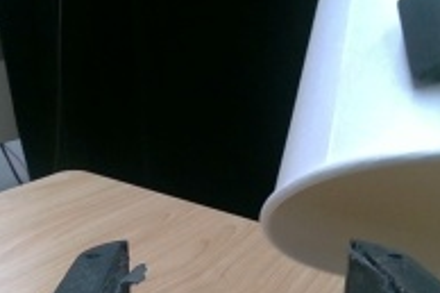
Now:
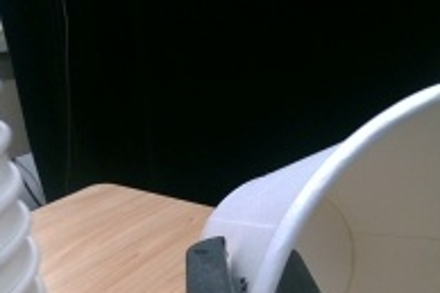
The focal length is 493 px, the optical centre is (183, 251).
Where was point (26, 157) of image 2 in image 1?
[15, 142]
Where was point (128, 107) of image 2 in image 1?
[122, 96]
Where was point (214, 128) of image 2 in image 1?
[211, 122]
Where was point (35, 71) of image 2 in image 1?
[24, 52]
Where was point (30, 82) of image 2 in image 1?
[19, 64]
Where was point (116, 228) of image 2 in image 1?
[79, 221]
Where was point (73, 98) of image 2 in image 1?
[64, 84]
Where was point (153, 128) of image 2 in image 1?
[147, 119]
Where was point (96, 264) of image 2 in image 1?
[46, 262]
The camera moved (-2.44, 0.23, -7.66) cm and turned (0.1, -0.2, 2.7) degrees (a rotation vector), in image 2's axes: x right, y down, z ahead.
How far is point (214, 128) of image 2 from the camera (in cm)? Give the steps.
Match in image 1: (211, 122)
Lens distortion: small
With the camera's turn undone = (211, 122) rotated by (-0.1, 0.2, -2.7) degrees = (207, 122)
Disparity in x = 207 - 214 = -7 px, too small to triangulate
Depth ≈ 134.7 cm
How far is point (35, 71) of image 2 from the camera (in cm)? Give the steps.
Match in image 1: (24, 52)
Lens distortion: small
With the camera's turn undone = (24, 52) rotated by (-0.1, 0.2, -2.7) degrees = (17, 61)
Disparity in x = 17 - 35 = -18 px
Pixels from centre = 17 - 183 = -166 px
Depth = (focal length * move right - pixels from centre * move ahead) / disparity = (493 * (-2.44) - (-166) * (-7.66)) / (-18) = (-1202.92 - 1271.56) / (-18) = -2474.48 / (-18) = 137.5 cm
